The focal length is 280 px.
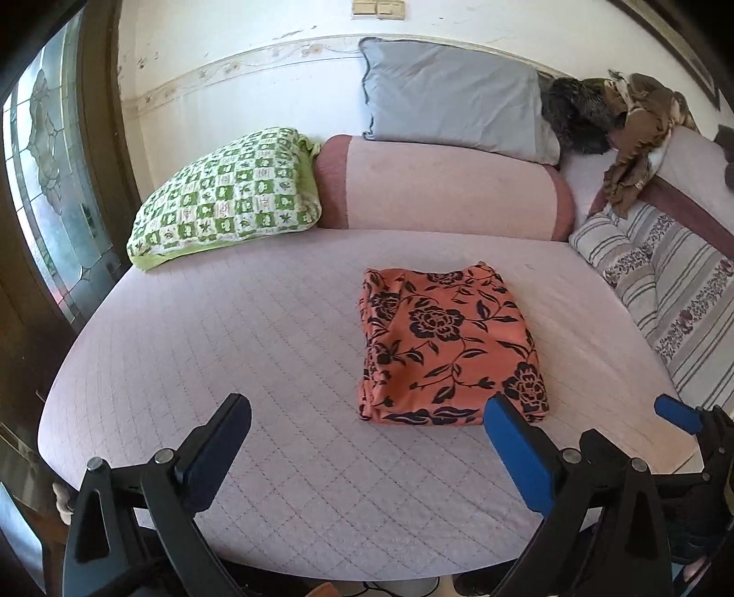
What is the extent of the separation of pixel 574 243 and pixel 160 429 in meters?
1.11

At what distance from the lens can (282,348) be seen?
403mm

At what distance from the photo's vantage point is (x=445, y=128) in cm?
69.5

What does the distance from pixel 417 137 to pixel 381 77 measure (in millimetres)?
239

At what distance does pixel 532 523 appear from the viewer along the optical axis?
20.0cm

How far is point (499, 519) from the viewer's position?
0.21 meters

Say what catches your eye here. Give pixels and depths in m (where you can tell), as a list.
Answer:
- striped cushion (664, 294)
- grey pillow (453, 96): 0.641 m
- green checked pillow (229, 193): 0.558 m
- pink bolster (445, 188): 0.698 m

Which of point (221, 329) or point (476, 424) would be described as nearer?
point (476, 424)

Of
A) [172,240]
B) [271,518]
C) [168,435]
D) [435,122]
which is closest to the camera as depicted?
[271,518]

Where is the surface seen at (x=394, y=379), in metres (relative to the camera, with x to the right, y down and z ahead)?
(0.028, 0.070, 0.306)

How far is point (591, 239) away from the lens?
641 millimetres

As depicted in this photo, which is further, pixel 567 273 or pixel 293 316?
pixel 567 273

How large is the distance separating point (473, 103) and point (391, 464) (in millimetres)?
952

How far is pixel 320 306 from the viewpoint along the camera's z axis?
0.48 m

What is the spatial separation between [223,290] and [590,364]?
69.7cm

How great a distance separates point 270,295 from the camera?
1.642 feet

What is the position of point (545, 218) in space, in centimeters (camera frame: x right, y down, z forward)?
(56.2, -30.9, 73.0)

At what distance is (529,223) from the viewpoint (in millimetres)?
734
